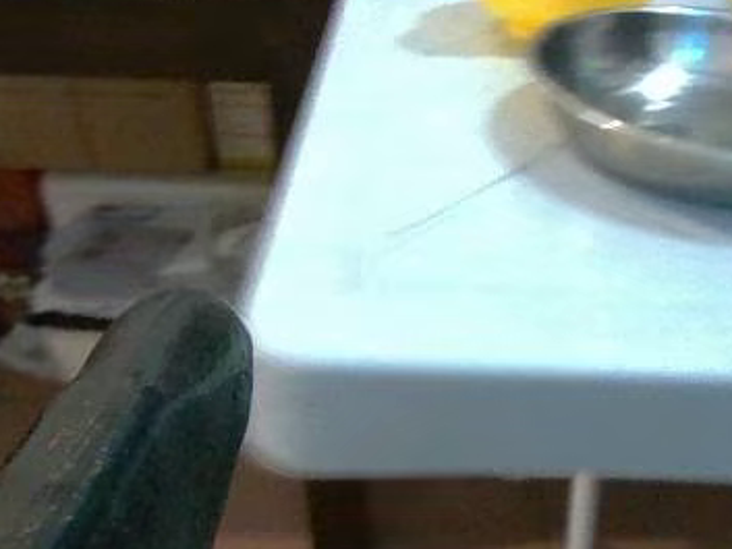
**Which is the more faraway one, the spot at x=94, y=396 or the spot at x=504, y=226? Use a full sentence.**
Seen from the camera, of the spot at x=94, y=396 and the spot at x=504, y=226 the further one is the spot at x=504, y=226.

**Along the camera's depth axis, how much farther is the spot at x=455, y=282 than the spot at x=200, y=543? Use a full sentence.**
Behind the spot at x=200, y=543, at a greater camera distance, sits the spot at x=455, y=282, by 6.2 inches.

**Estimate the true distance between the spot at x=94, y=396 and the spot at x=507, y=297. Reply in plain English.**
Straight-line distance, the spot at x=94, y=396 to the spot at x=507, y=297: 6.8 inches.

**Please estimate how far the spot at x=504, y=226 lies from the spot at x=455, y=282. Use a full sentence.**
The real-world distance between the spot at x=504, y=226 and the spot at x=455, y=282 is approximately 1.5 inches.

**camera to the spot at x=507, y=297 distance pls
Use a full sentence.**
The depth of the spot at x=507, y=297 is 9.3 inches.

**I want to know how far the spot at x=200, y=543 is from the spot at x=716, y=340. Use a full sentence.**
The segment joining the spot at x=200, y=543 and the spot at x=716, y=340 has a length of 6.7 inches.

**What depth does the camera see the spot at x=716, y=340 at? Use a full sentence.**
From the look of it, the spot at x=716, y=340 is 8.5 inches from the camera.

